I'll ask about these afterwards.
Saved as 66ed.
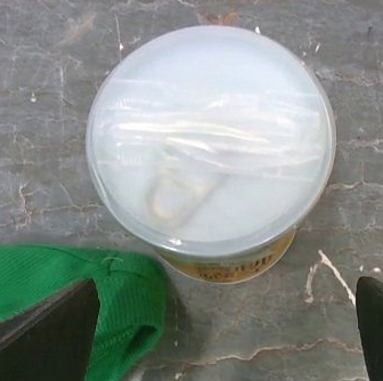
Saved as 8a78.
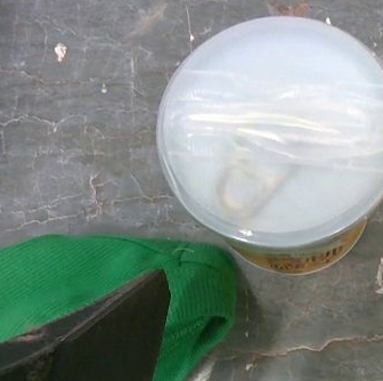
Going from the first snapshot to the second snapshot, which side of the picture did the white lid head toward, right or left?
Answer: right
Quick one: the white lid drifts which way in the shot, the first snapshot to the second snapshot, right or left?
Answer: right
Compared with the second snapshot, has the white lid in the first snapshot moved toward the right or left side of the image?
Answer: left
